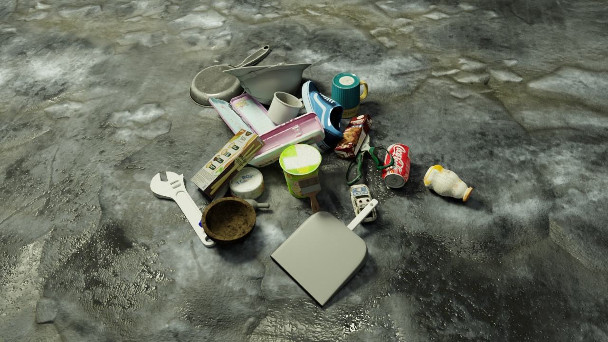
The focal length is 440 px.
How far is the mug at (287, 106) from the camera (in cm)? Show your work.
Endpoints: (288, 93), (276, 125)
Physical span: about 9.7 cm
Apparent span = sqrt((288 - 276)^2 + (125 - 93)^2) = 34 px
Depth = focal length * physical span / apparent span = 440 * 9.7 / 34 = 125.5 cm
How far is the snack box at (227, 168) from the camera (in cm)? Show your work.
Endpoints: (256, 134), (200, 190)
Physical span: about 19.7 cm
Apparent span = sqrt((256 - 200)^2 + (190 - 134)^2) = 79 px
Depth = focal length * physical span / apparent span = 440 * 19.7 / 79 = 109.7 cm
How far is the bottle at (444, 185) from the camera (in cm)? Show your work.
Endpoints: (425, 172), (470, 194)
Physical span: about 11.8 cm
Apparent span = sqrt((470 - 425)^2 + (194 - 172)^2) = 50 px
Depth = focal length * physical span / apparent span = 440 * 11.8 / 50 = 103.8 cm
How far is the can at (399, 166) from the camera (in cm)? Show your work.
Endpoints: (399, 143), (393, 188)
Physical span: about 11.3 cm
Apparent span = sqrt((399 - 393)^2 + (188 - 143)^2) = 45 px
Depth = focal length * physical span / apparent span = 440 * 11.3 / 45 = 110.5 cm
